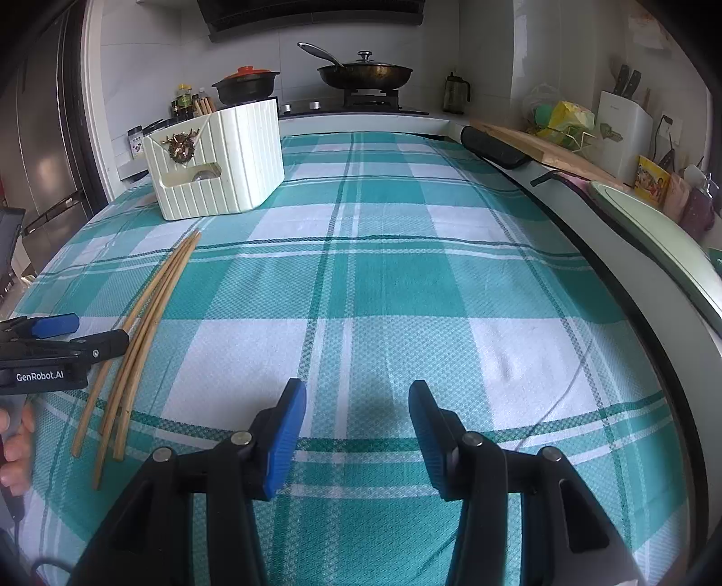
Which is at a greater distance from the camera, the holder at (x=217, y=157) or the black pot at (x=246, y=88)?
the black pot

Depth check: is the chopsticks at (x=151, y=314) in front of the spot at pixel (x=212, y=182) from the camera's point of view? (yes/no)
yes

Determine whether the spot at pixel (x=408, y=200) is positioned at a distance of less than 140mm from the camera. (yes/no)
no

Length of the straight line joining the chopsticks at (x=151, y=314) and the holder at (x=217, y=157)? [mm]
178mm

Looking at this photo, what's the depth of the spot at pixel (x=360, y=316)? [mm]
171mm

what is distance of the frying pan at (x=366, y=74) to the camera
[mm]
611mm

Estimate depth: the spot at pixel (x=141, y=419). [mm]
115mm

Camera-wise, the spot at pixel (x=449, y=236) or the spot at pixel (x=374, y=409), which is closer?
the spot at pixel (x=374, y=409)

